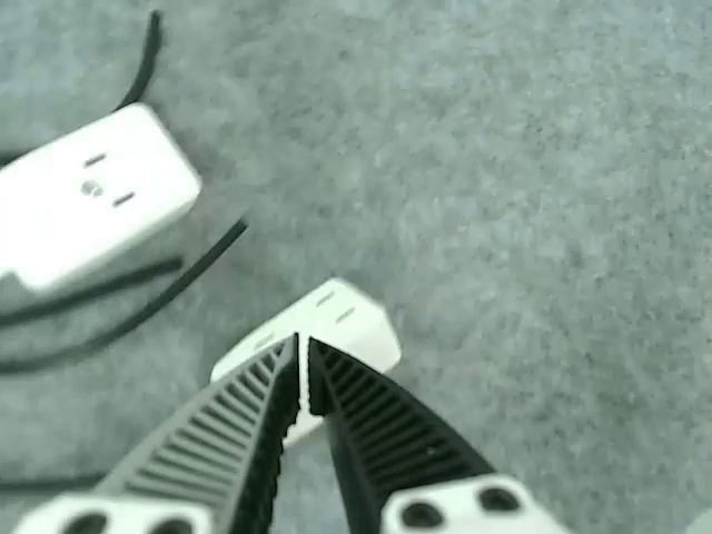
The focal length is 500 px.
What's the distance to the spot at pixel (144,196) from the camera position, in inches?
5.2 inches
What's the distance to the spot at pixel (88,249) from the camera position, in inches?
4.9 inches
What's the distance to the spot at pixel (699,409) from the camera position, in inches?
8.9 inches
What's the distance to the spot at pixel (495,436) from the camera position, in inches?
7.3 inches
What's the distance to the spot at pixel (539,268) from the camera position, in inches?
8.0 inches
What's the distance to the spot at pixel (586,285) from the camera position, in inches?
8.4 inches
